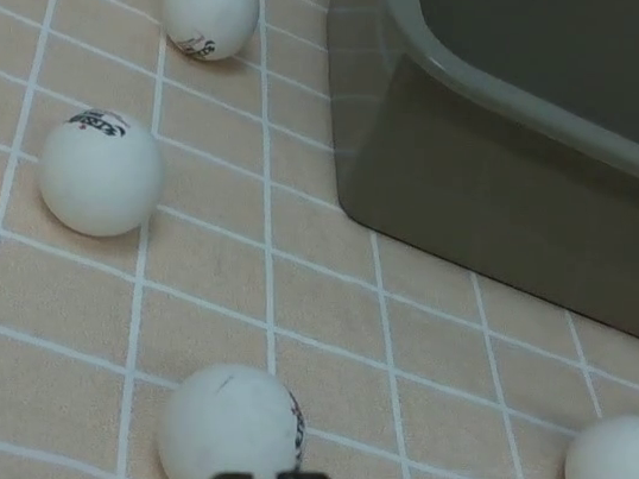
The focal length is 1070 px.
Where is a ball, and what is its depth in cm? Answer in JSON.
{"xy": [229, 428], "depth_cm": 27.4}
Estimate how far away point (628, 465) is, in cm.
34.6
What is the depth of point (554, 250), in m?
0.419
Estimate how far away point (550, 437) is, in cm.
39.1
